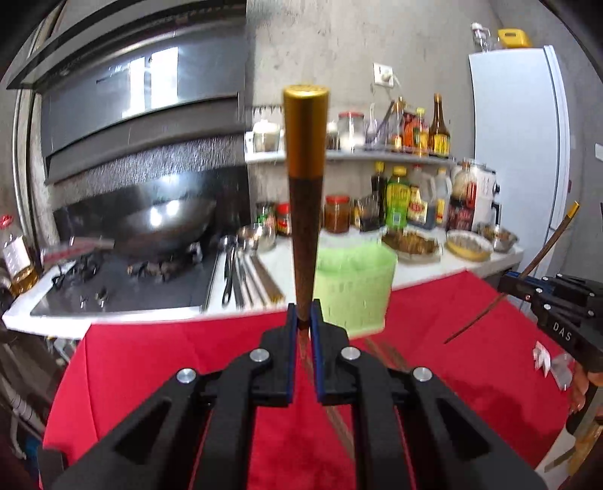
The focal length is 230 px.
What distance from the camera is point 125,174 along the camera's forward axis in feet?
2.07

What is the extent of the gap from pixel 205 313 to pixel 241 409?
443 millimetres

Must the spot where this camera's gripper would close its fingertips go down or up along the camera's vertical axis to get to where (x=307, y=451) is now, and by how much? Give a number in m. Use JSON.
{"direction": "down", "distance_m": 0.201}

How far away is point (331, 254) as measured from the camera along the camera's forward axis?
1.321 ft

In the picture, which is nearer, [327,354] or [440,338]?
[327,354]

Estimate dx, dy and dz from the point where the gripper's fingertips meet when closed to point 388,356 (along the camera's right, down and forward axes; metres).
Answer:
(0.141, 0.130, 0.200)

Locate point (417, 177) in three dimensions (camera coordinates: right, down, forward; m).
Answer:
(0.470, -0.307, 0.815)

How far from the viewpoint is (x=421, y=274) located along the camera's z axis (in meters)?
0.56

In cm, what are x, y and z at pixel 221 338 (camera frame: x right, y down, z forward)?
(-14.3, 15.1, 38.1)

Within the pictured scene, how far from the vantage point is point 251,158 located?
606 mm

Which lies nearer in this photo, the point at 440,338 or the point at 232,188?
the point at 440,338

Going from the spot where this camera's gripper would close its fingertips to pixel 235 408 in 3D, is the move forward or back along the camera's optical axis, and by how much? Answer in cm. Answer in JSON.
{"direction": "back", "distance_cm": 8.2}

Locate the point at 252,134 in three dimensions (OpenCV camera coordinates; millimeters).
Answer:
(-150, -368, 640)

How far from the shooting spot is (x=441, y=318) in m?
0.40

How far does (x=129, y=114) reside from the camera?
506mm

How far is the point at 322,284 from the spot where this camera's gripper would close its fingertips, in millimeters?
199

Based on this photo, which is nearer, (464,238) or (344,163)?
(464,238)

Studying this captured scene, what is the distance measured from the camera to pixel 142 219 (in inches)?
24.79

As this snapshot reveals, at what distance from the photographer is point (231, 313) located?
447 millimetres

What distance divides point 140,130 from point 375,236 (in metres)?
0.91

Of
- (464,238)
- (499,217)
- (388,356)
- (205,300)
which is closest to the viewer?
(388,356)

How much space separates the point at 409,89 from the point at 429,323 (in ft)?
2.93

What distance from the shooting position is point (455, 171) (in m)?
0.75

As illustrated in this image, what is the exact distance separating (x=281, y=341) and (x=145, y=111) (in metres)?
0.82

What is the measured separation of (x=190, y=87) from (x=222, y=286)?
62.0 cm

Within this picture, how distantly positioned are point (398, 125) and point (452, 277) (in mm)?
557

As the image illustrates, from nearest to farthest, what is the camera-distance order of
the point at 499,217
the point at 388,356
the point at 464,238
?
the point at 388,356 → the point at 464,238 → the point at 499,217
